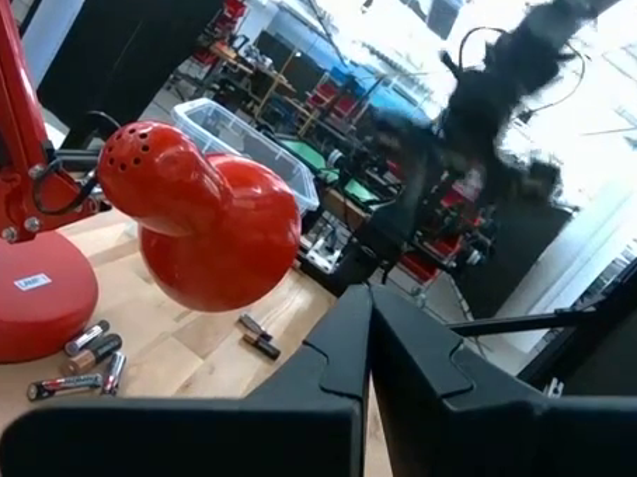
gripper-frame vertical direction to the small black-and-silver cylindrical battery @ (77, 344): down
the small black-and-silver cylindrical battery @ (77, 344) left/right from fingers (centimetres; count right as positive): -18.6
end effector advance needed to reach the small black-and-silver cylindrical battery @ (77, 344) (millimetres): 170
